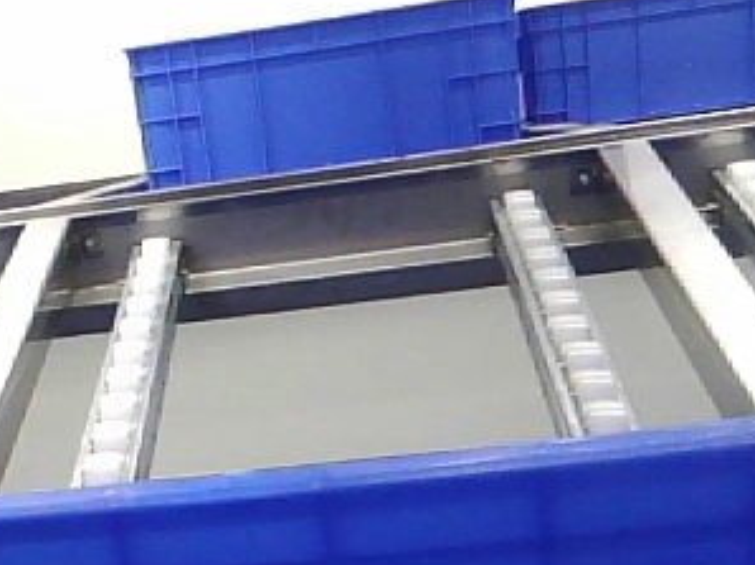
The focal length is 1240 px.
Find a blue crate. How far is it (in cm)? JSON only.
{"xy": [421, 79], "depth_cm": 139.1}
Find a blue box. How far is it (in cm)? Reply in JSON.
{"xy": [743, 41], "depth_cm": 164.4}
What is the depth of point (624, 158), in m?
1.003
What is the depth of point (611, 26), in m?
1.680
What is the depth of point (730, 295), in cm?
77.8
